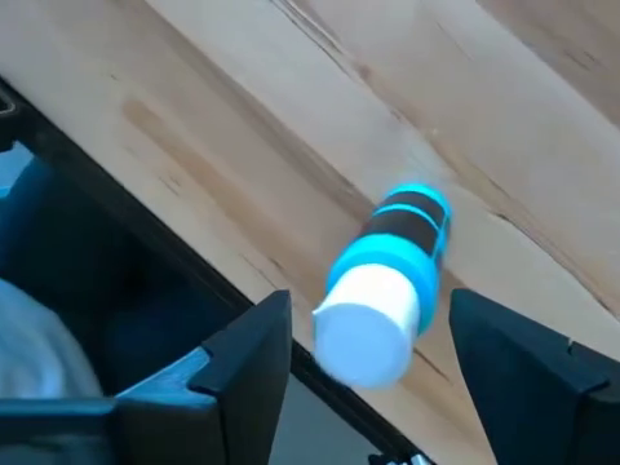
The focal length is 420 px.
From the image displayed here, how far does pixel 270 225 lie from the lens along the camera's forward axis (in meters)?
0.219

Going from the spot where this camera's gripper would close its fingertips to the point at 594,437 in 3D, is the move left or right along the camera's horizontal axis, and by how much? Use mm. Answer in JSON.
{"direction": "right", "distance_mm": 20}

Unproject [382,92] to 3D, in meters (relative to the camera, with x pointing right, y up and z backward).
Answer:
(0.031, 0.059, -0.174)

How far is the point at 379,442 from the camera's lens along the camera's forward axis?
0.809 feet

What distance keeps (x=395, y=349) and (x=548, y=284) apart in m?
0.113

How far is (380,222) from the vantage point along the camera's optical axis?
0.459ft

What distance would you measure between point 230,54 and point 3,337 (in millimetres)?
568

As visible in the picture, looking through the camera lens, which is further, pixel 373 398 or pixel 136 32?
pixel 373 398

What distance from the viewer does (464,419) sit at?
21.8 cm

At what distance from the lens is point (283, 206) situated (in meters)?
0.212

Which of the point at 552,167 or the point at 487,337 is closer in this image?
the point at 487,337

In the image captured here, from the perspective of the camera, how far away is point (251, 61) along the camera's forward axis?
0.191 meters

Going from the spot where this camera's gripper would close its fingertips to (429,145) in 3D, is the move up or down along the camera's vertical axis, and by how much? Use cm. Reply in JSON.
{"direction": "up", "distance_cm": 5.6}

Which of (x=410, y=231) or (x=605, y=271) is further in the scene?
(x=605, y=271)

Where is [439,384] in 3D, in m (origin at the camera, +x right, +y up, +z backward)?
(0.069, -0.080, -0.216)

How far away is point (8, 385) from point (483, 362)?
24.96 inches

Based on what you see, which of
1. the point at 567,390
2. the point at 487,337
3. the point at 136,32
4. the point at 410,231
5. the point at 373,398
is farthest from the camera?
the point at 373,398

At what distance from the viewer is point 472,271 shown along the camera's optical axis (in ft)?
0.614

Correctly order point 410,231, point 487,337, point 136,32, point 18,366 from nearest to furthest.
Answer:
1. point 487,337
2. point 410,231
3. point 136,32
4. point 18,366

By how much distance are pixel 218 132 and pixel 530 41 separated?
14.2 centimetres

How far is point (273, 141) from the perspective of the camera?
201 mm

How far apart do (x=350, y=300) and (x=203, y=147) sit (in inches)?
5.68

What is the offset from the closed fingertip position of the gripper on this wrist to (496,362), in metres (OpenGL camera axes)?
(0.018, -0.007, 0.029)

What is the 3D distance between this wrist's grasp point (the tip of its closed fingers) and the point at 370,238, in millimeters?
27

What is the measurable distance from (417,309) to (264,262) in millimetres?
129

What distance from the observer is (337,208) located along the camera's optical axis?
0.201m

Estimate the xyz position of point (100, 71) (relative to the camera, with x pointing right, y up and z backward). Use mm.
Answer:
(-109, 84, -225)
